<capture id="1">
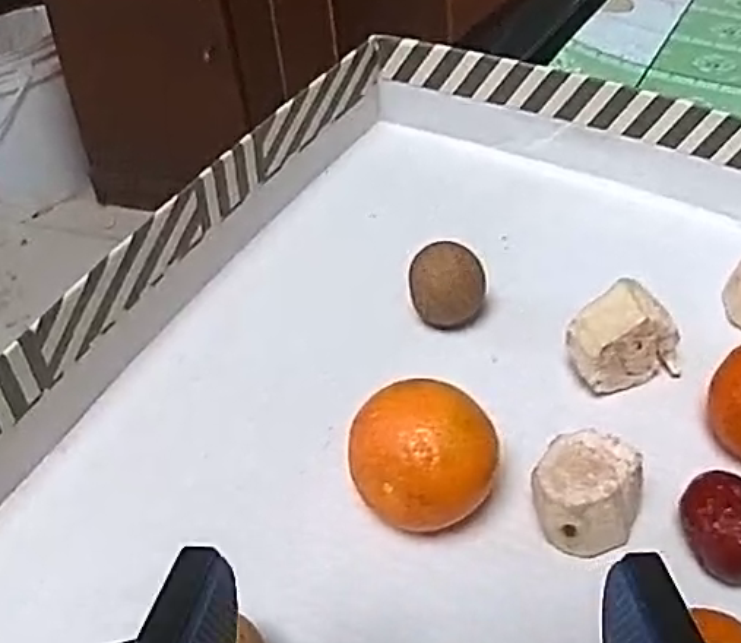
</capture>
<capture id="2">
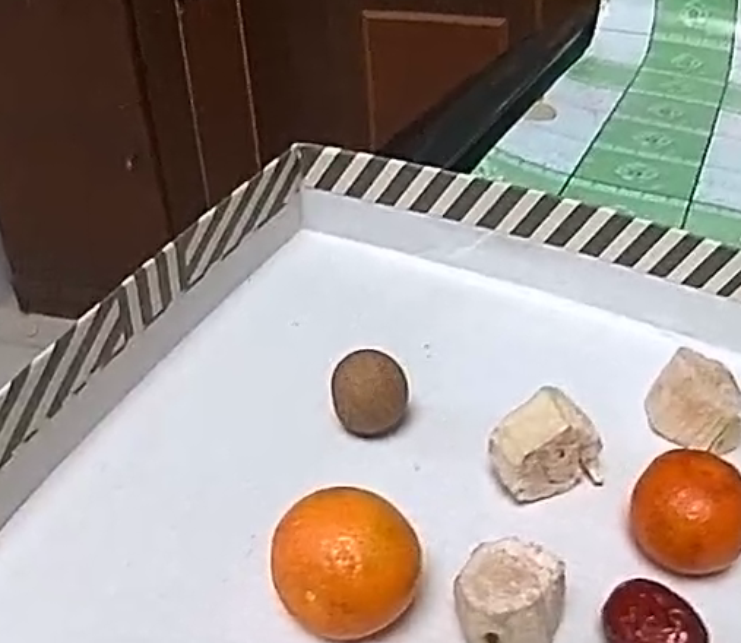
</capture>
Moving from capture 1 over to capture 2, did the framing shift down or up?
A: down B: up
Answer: B
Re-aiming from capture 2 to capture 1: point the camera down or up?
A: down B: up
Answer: A
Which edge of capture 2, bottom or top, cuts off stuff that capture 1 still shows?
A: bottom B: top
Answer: A
